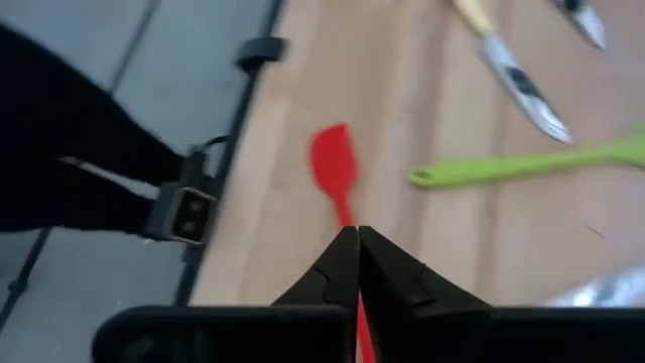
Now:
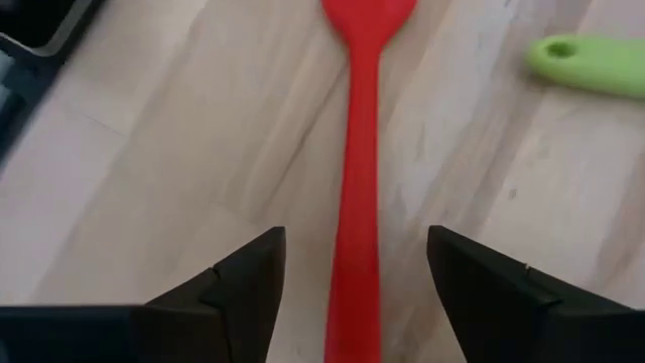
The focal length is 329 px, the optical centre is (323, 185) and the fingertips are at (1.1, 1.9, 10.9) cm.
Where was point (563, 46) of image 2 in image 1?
[423, 173]
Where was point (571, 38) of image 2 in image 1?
[424, 169]
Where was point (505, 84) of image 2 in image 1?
[407, 193]
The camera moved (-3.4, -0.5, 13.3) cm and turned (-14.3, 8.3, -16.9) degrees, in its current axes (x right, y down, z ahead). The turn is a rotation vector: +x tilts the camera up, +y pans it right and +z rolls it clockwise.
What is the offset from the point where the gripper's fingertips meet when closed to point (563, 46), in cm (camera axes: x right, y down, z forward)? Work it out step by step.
In image 1: (423, 173)
Lens distortion: small
Corrected for the turn = (423, 173) rotated by (14.3, -8.3, 16.9) degrees = (387, 114)
Shift in x = 387 - 563 = -176 px
Pixels from centre = 387 - 323 = 64 px
Depth = (focal length * move right - pixels from centre * move ahead) / shift = (329 * (-3.4) - 64 * 13.3) / (-176) = (-1118.6 - 851.2) / (-176) = -1969.8 / (-176) = 11.2 cm
Right of the camera = (x - centre x) * depth / focal length = (563 - 323) * 11.2 / 329 = 8.2 cm
Down from the camera = (y - centre y) * depth / focal length = (46 - 185) * 11.2 / 329 = -4.7 cm
Offset = (right, down, depth) - fingertips = (8.2, -4.7, 11.2) - (1.1, 1.9, 10.9) = (7.1, -6.6, 0.3) cm
Is that point where the fingertips would close? no
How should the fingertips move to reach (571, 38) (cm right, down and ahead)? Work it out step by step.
In image 1: (424, 169)
Lens distortion: small
Corrected for the turn = (424, 169) rotated by (14.3, -8.3, 16.9) degrees = (389, 111)
Shift in x = 389 - 571 = -182 px
Pixels from centre = 389 - 323 = 66 px
Depth = (focal length * move right - pixels from centre * move ahead) / shift = (329 * (-3.4) - 66 * 13.3) / (-182) = (-1118.6 - 877.8) / (-182) = -1996.4 / (-182) = 11.0 cm
Right of the camera = (x - centre x) * depth / focal length = (571 - 323) * 11.0 / 329 = 8.3 cm
Down from the camera = (y - centre y) * depth / focal length = (38 - 185) * 11.0 / 329 = -4.9 cm
Offset = (right, down, depth) - fingertips = (8.3, -4.9, 11.0) - (1.1, 1.9, 10.9) = (7.2, -6.8, 0.1) cm
Is that point where the fingertips would close? no
